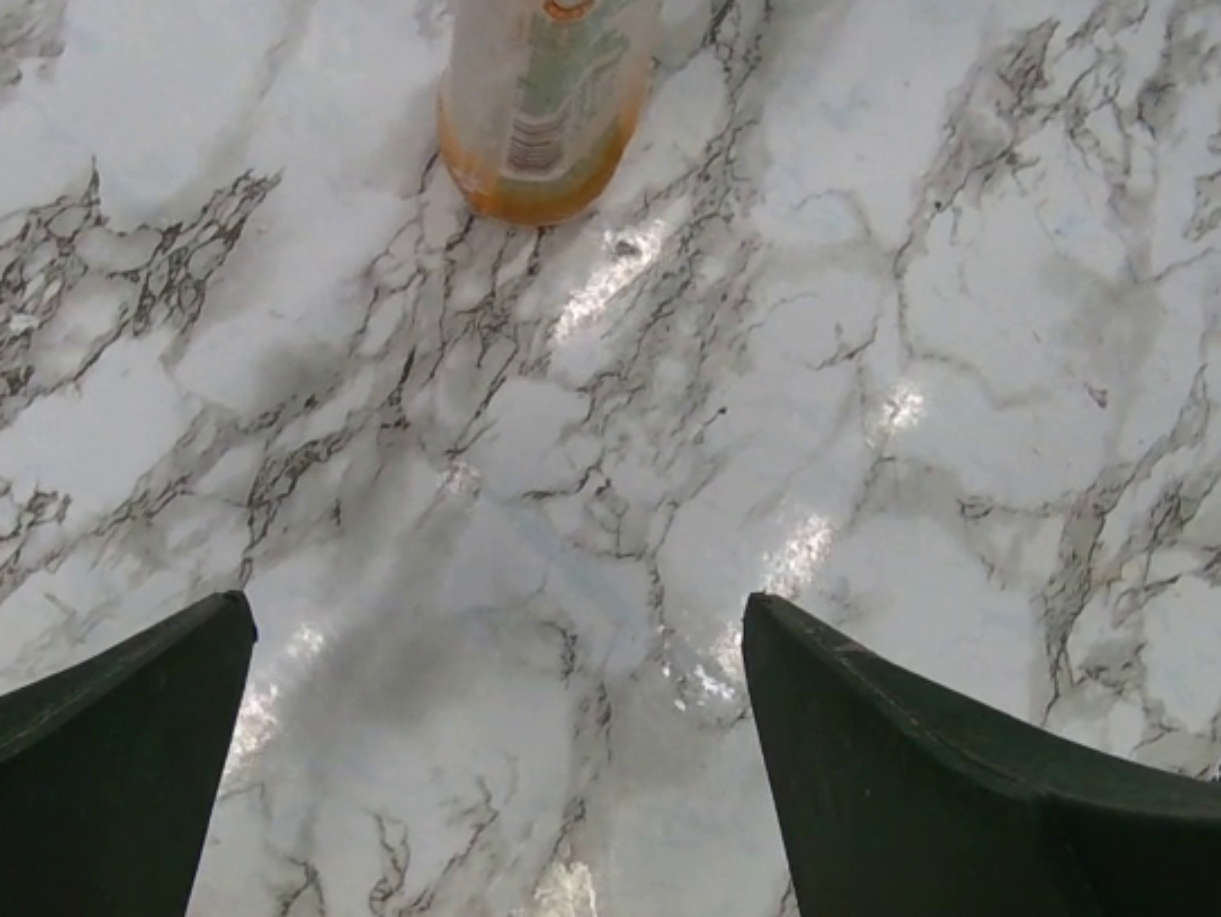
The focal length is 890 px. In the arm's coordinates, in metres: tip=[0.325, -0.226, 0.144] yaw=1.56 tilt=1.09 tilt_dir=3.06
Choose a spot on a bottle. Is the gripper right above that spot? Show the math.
Bottle: at (548, 77)
Spot straight below the gripper: (458, 649)
Error right in the image: about 0.017 m
Error up in the image: about 0.138 m
Image right, in the arm's axes = (cos(yaw), sin(yaw)) = (cos(1.56), sin(1.56)) = (0.011, 1.000)
Image up, in the arm's axes = (-sin(yaw), cos(yaw)) = (-1.000, 0.011)
Move = error right * image right + error up * image up = 0.017 * (0.011, 1.000) + 0.138 * (-1.000, 0.011) = (-0.138, 0.019) m
Goal = tip + move = (0.325, -0.226) + (-0.138, 0.019) = (0.187, -0.207) m
Length of the move = sqrt((-0.138)^2 + 0.019^2) = 0.139 m
Lined up (within 0.02 m)? 0.139 >= 0.02, so no
